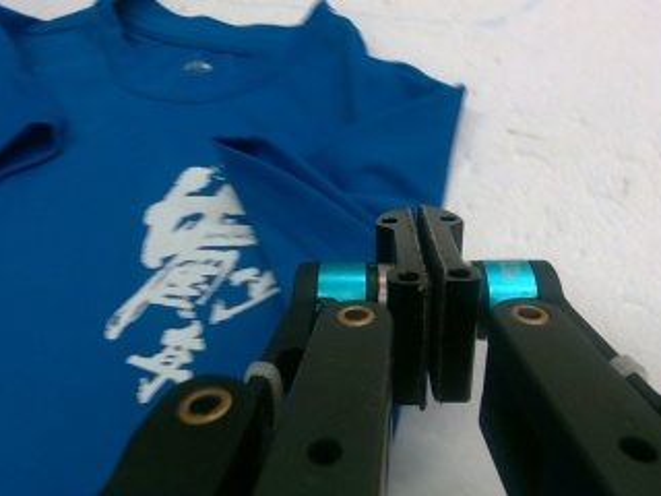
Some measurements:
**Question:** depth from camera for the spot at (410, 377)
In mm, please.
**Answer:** Relative to the camera, the spot at (410, 377) sits at a depth of 85 mm.

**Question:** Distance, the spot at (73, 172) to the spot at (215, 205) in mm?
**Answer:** A string stretched from the spot at (73, 172) to the spot at (215, 205) would measure 78 mm.

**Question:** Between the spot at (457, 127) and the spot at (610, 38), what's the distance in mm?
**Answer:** A string stretched from the spot at (457, 127) to the spot at (610, 38) would measure 81 mm.

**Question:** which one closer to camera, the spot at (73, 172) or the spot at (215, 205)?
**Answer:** Looking at the spot at (73, 172) and the spot at (215, 205), the camera sits closer to the spot at (215, 205).

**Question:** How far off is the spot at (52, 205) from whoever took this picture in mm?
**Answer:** From the viewpoint of this photo, the spot at (52, 205) is 201 mm away.

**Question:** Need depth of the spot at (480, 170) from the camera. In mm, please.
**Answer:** The range from the camera to the spot at (480, 170) is 161 mm.

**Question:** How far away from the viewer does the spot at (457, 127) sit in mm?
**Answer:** The spot at (457, 127) is at a depth of 175 mm.

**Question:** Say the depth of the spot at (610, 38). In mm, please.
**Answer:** The spot at (610, 38) appears at a camera distance of 182 mm.

